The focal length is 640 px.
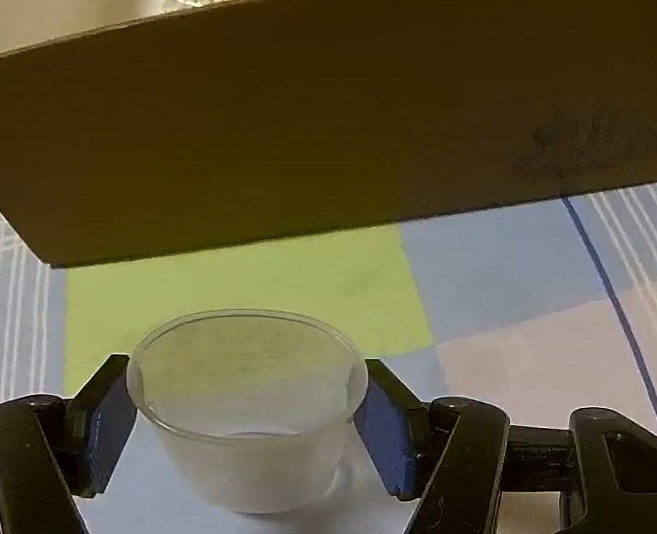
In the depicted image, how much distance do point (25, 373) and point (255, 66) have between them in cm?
16.6

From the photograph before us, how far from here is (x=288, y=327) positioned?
146mm

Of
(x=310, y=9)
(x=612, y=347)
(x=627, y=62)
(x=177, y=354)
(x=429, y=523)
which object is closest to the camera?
(x=429, y=523)

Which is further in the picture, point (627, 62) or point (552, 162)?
point (552, 162)

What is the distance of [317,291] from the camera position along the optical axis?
0.264 meters

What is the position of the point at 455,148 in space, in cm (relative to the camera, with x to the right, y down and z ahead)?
(4.9, -4.4, 24.0)

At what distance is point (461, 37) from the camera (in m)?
0.195

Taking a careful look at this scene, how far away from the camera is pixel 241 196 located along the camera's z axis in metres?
0.253

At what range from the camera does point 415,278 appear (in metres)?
0.262

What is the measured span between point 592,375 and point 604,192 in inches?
3.45

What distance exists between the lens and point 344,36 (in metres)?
0.191

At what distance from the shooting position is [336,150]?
0.771 feet

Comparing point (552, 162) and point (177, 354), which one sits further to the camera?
point (552, 162)

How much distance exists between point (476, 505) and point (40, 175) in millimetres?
214

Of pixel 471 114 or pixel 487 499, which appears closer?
pixel 487 499

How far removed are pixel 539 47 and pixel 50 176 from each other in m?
0.184

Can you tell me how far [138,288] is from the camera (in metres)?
0.275

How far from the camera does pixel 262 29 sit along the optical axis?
18.6 centimetres

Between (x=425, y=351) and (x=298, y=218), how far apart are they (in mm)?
76

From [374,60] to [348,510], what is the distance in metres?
0.150

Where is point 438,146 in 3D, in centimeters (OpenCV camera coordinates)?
(4.2, -4.4, 23.8)

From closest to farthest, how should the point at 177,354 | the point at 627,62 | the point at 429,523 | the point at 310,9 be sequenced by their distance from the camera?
the point at 429,523 < the point at 177,354 < the point at 310,9 < the point at 627,62

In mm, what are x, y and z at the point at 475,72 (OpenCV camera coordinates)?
(51, -64, 208)
